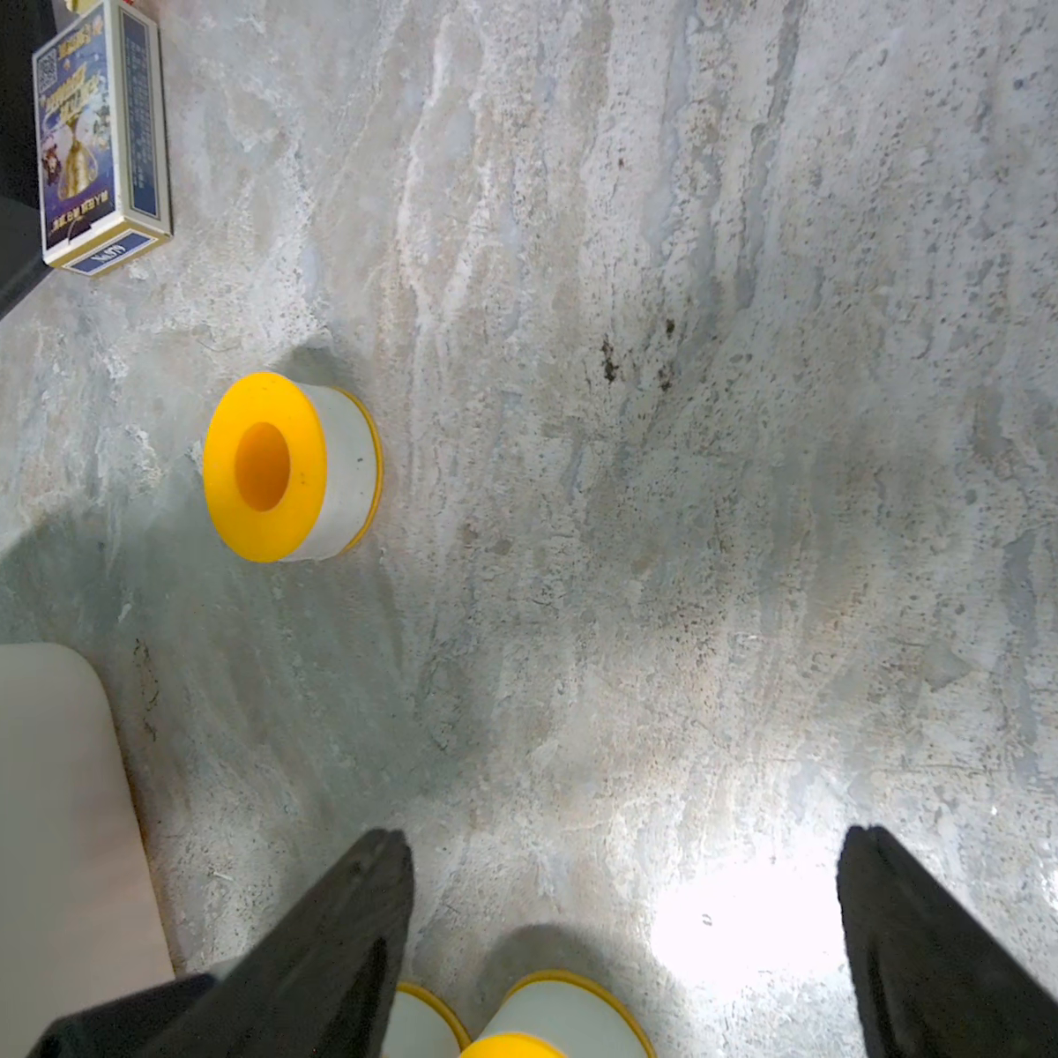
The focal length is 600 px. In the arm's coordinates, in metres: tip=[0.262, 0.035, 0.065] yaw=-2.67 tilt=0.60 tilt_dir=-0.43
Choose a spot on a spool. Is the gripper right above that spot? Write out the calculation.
Spool: pixel (292, 465)
Where the gripper would land: (709, 735)
Offset right in the picture ~ -0.126 m
Offset up in the picture ~ 0.066 m
Picture right, in the arm's axes = (cos(yaw), sin(yaw)) = (cos(-2.67), sin(-2.67)) = (-0.891, -0.454)
Picture up, in the arm's axes = (-sin(yaw), cos(yaw)) = (0.454, -0.891)
Move = offset right * picture right + offset up * picture up = -0.126 * (-0.891, -0.454) + 0.066 * (0.454, -0.891) = (0.142, -0.002) m
Target = tip + move = (0.262, 0.035) + (0.142, -0.002) = (0.404, 0.033) m
Distance to move = sqrt(0.142**2 + (-0.002)**2) = 0.142 m
Lined up (within 0.02 m)? 0.142 >= 0.02, so no
